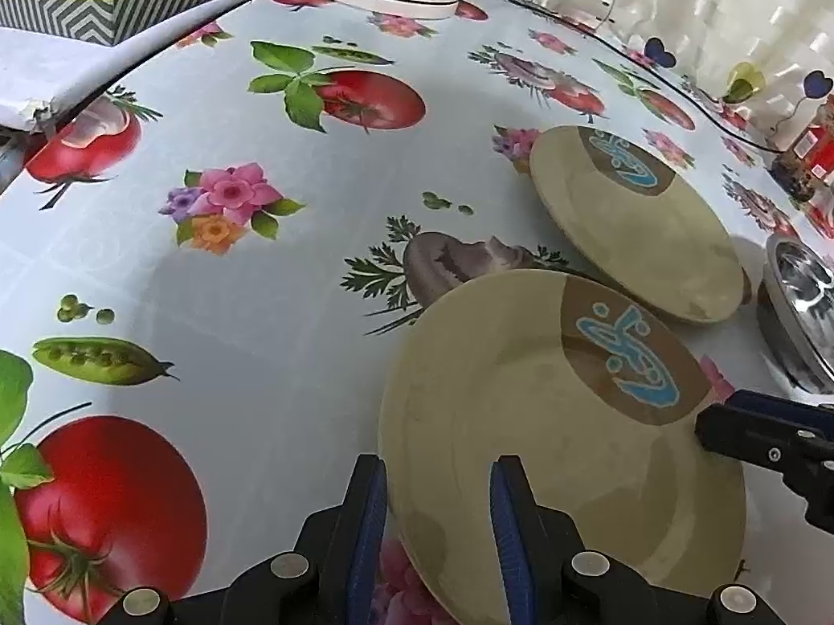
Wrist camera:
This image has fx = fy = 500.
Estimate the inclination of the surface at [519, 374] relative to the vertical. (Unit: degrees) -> 76°
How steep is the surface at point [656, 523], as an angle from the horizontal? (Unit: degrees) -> 9°
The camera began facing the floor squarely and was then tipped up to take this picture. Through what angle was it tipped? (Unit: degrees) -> 39°
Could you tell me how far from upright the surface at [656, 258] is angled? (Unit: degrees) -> 88°
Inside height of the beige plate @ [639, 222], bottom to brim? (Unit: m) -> 0.012 m
